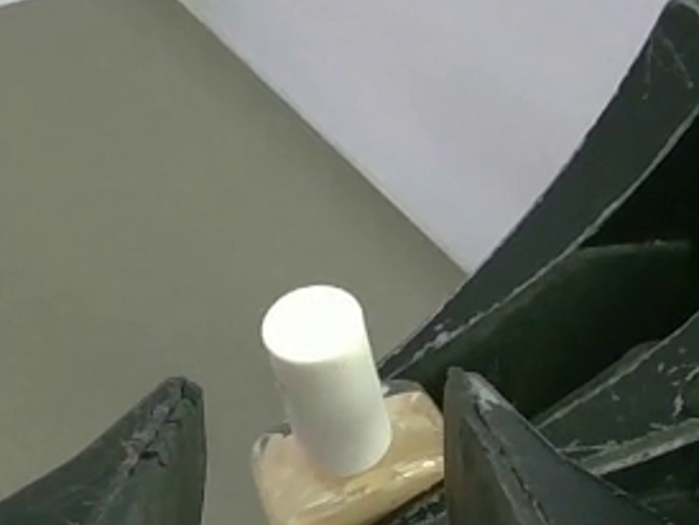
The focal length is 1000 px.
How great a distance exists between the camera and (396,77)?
2.798 ft

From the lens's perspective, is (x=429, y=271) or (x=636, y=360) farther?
(x=429, y=271)

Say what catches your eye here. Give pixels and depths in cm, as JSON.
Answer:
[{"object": "bottle", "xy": [350, 477], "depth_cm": 16.9}]

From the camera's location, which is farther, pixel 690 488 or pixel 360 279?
pixel 360 279

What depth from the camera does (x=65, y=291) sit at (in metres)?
0.674

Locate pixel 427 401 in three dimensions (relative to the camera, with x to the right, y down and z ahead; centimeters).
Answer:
(1.4, 2.4, 17.6)

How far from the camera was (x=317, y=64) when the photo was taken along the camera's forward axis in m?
0.903

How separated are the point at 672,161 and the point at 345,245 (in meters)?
0.627

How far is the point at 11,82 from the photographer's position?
78.4 cm

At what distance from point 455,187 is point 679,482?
2.245ft

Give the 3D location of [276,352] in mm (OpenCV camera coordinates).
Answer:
(-11, 14, 150)

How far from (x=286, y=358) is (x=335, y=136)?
73.7 centimetres

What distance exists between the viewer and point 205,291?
0.718 meters

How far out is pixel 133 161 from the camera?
77.4 centimetres

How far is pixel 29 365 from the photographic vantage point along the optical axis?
0.628 meters

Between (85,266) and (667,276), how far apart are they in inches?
22.06

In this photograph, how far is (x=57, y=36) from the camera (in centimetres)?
83.7

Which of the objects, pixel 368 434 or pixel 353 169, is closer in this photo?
pixel 368 434
